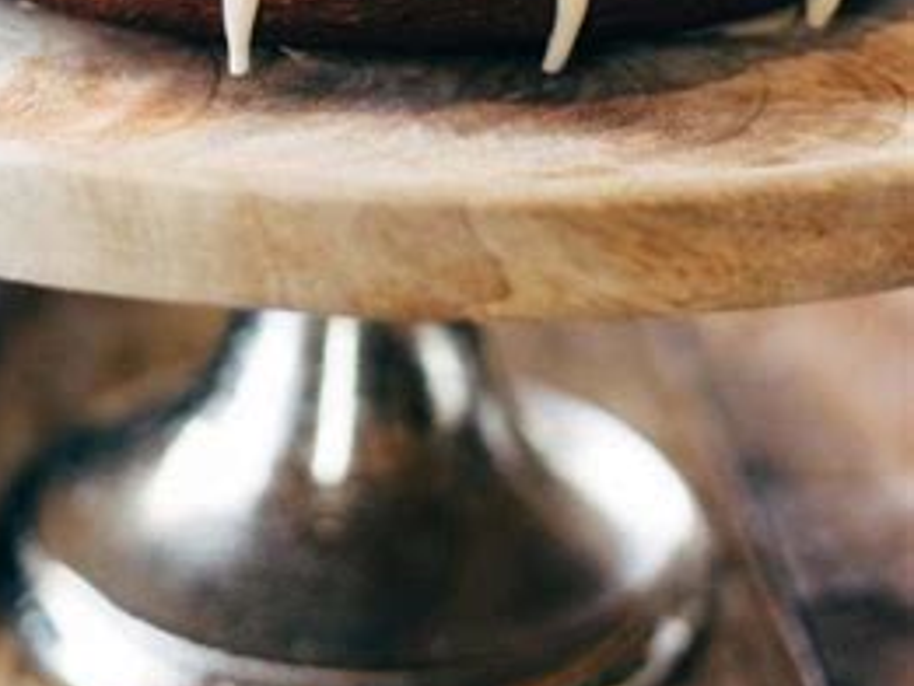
dist point <513, 264> to the metal pedestal stand base seen at <358, 551>? Answer: 14 centimeters.
What distance separates the metal pedestal stand base seen at <358, 551> from the camera? Answer: 80 centimeters.
What depth does the camera see point <78, 15> at? Answer: 75 centimeters.
Is the separation between point <355, 110> and the camera under 100 centimeters? Yes or no? Answer: Yes.
What's the camera's distance to point <513, 264>? Answer: 68 centimeters.
